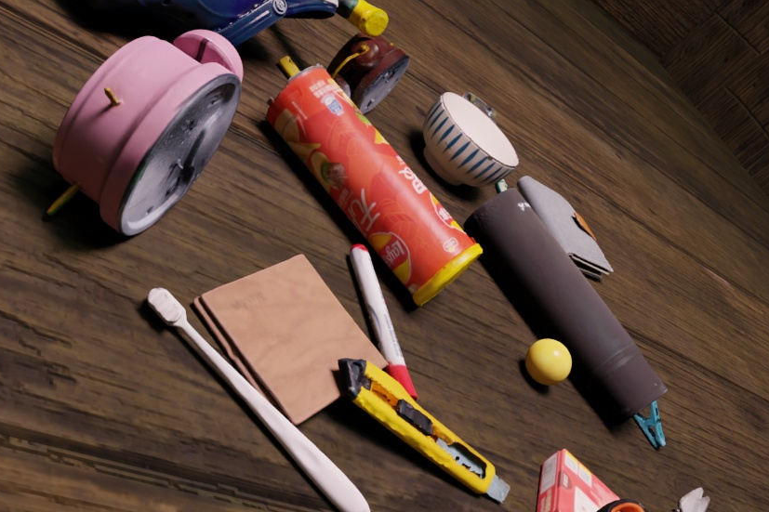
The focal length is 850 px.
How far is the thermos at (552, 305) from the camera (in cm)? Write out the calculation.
Edges: (483, 203), (642, 410)
Actual span across the line of sight ~ 25.9 cm
Span in pixels = sqrt((642 - 483)**2 + (410 - 203)**2) = 261 px
Depth = focal length * actual span / span in pixels = 850 * 25.9 / 261 = 84.3 cm
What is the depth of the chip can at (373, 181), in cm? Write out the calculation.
Edges: (279, 63), (462, 273)
Actual span across the line of sight ~ 23.7 cm
Span in pixels = sqrt((462 - 279)**2 + (273 - 63)**2) = 279 px
Depth = focal length * actual span / span in pixels = 850 * 23.7 / 279 = 72.2 cm
